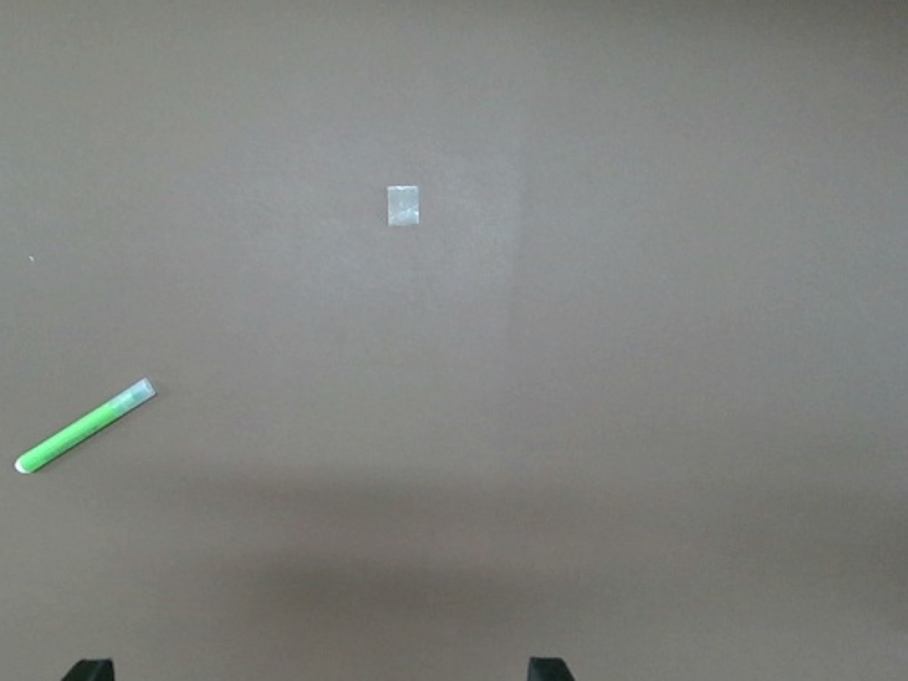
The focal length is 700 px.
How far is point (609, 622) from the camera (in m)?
0.577
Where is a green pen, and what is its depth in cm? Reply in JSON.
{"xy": [138, 392], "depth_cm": 57.2}
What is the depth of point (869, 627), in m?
0.567
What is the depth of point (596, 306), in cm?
54.9
